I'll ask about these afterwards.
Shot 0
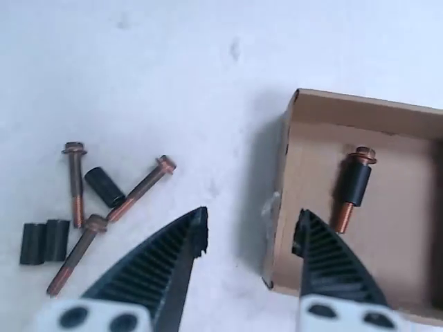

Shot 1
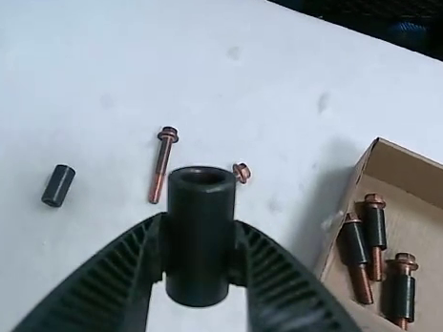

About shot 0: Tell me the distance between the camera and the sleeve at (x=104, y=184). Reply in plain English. Estimated at 25.6 cm.
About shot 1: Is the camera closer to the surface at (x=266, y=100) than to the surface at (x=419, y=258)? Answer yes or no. no
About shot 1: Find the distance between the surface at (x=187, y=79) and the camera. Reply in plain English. It's 45.2 cm away.
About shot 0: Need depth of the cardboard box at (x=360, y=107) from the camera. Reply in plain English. The cardboard box at (x=360, y=107) sits about 23.4 cm away.
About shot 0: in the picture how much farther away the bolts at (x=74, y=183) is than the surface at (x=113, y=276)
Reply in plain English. Roughly 17.6 cm.
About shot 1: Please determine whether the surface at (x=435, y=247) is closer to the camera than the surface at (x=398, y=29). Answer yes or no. yes
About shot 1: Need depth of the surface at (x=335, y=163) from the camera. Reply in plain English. It's roughly 41.5 cm from the lens.
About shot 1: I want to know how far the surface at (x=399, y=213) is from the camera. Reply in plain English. 39.4 cm.
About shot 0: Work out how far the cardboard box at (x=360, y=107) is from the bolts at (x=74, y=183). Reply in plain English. Roughly 23.7 cm in a straight line.
